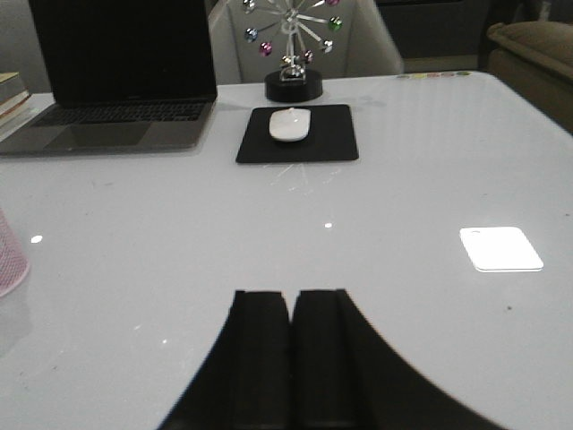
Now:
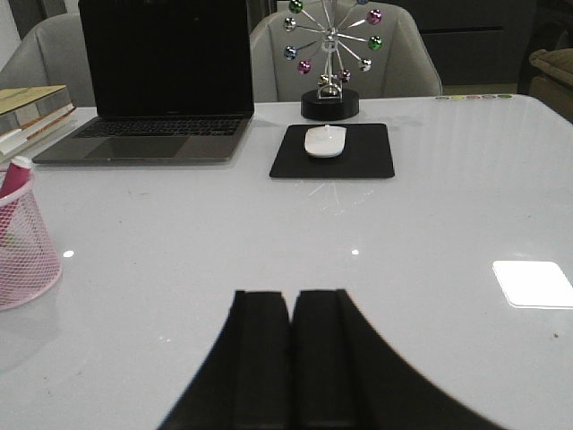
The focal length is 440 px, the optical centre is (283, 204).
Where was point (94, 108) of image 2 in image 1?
[50, 95]
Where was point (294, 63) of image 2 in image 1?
[254, 45]
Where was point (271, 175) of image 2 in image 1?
[238, 160]
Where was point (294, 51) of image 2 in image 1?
[253, 33]
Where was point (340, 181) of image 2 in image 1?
[307, 163]
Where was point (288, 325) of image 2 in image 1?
on the gripper
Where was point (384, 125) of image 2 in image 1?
[348, 106]
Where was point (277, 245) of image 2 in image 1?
[247, 229]
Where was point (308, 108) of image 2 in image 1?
[272, 91]
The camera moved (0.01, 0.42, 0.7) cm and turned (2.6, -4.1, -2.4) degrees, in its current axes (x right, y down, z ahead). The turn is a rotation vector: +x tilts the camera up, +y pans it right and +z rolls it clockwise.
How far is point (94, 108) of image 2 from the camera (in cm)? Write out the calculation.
In image 1: (50, 95)
Lens distortion: small
With the camera's turn undone = (50, 95) rotated by (-2.6, 4.1, 2.4) degrees = (95, 111)
Parallax in y = 111 − 108 = 3 px, too small to triangulate
Depth ≈ 92.0 cm
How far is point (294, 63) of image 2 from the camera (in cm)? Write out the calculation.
In image 1: (254, 45)
Lens distortion: small
With the camera's turn undone = (254, 45) rotated by (-2.6, 4.1, 2.4) degrees = (292, 67)
Parallax in y = 67 − 63 = 4 px, too small to triangulate
Depth ≈ 101.1 cm
